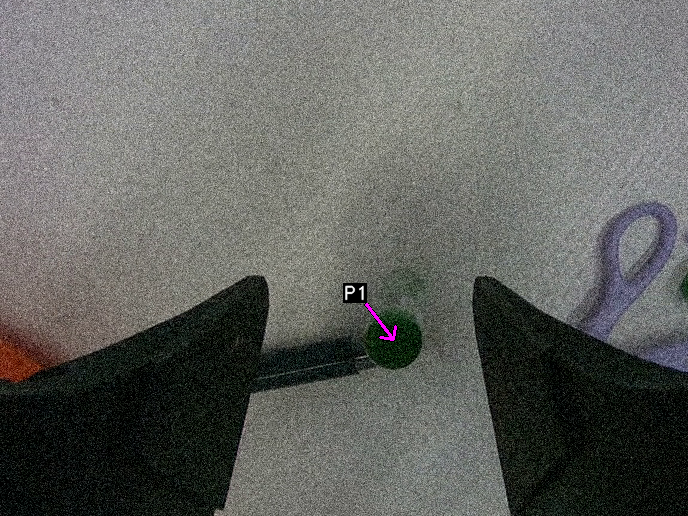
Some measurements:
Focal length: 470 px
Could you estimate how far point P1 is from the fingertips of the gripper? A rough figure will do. 2 centimetres
